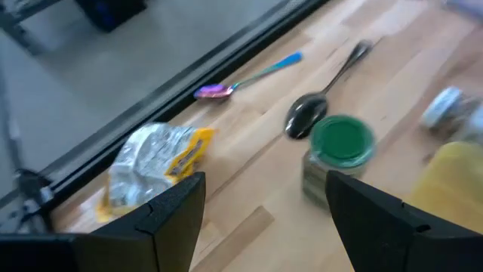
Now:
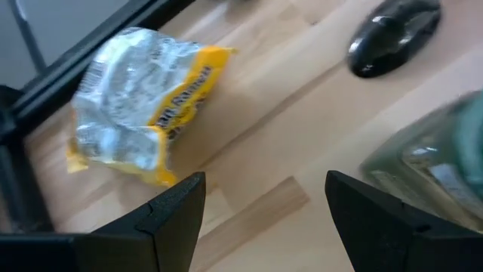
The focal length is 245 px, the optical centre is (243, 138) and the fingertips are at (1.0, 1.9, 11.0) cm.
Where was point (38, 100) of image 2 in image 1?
[73, 178]
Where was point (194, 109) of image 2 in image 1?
[192, 168]
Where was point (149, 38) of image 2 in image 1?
[162, 127]
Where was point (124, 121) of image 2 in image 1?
[149, 174]
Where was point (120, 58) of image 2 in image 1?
[145, 139]
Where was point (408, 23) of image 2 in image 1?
[316, 108]
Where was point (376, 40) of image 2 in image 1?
[300, 119]
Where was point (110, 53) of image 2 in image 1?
[138, 137]
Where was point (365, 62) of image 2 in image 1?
[299, 130]
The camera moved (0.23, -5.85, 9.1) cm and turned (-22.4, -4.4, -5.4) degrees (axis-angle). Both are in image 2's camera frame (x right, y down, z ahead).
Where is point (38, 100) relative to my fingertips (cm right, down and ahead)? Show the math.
Same point in image 1: (73, 178)
Lens distortion: small
With the camera's turn undone = (73, 178) rotated by (22.4, 4.4, 5.4) degrees = (97, 66)
Disparity in x = 97 - 38 = 59 px
Pixels from centre = 97 - 243 = -146 px
Depth = (focal length · move right - pixels from centre · move ahead) / disparity = (245 · 0.23 - (-146) · 9.1) / 59 = (56.35 - (-1328.6)) / 59 = 1384.95 / 59 = 23.5 cm
Right of the camera ≈ -19.9 cm
Down from the camera ≈ -3.7 cm
Offset = (right, down, depth) - fingertips = (-19.9, -3.7, 23.5) - (1.0, 1.9, 11.0) = (-20.9, -5.6, 12.5) cm
Would the fingertips close on that exact spot? no
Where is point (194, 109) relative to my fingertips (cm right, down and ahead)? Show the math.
Same point in image 1: (192, 168)
Lens distortion: small
With the camera's turn undone = (192, 168) rotated by (22.4, 4.4, 5.4) degrees = (212, 67)
Disparity in y = 67 - 109 = -42 px
Pixels from centre = 67 - 138 = -71 px
Depth = (focal length · move down - pixels from centre · move ahead) / disparity = (245 · (-5.85) - (-71) · 9.1) / (-42) = (-1433.25 - (-646.1)) / (-42) = -787.15 / (-42) = 18.7 cm
Right of the camera = (x - centre x) · depth / focal length = (194 - 243) · 18.7 / 245 = -3.7 cm
Down from the camera = (y - centre y) · depth / focal length = (109 - 138) · 18.7 / 245 = -2.2 cm
Offset = (right, down, depth) - fingertips = (-3.7, -2.2, 18.7) - (1.0, 1.9, 11.0) = (-4.7, -4.1, 7.7) cm
Would the fingertips close on that exact spot? no
